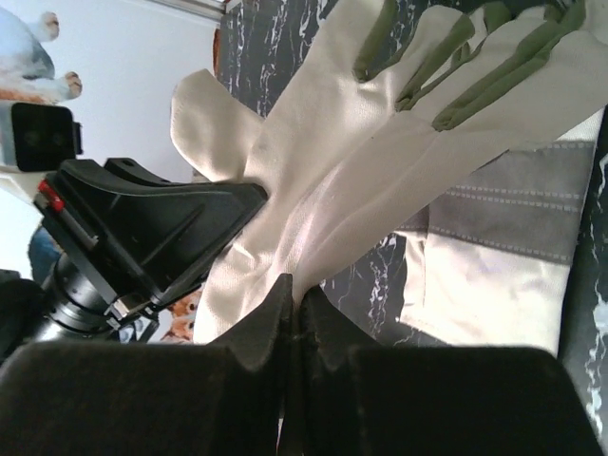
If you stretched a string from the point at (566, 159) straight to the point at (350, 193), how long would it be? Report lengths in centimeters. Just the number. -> 16.0
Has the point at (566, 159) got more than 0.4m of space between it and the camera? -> No.
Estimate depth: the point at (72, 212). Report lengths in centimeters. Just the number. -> 20.7
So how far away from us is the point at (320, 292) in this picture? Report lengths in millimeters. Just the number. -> 119
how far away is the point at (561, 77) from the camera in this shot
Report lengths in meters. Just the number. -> 0.187
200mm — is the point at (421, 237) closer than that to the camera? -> No.
